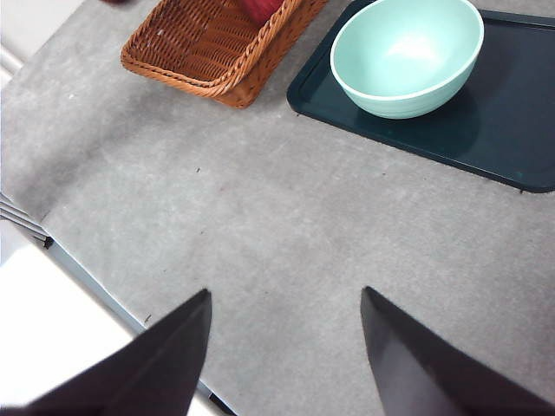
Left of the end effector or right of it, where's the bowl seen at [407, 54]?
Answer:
Right.
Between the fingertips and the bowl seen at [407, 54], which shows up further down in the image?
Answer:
The fingertips.
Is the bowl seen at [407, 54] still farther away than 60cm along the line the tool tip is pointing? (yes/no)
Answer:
No.
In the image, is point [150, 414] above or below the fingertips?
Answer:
Below.
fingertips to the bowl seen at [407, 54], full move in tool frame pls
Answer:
Right: 11.6cm, up: 7.3cm and forward: 29.5cm.
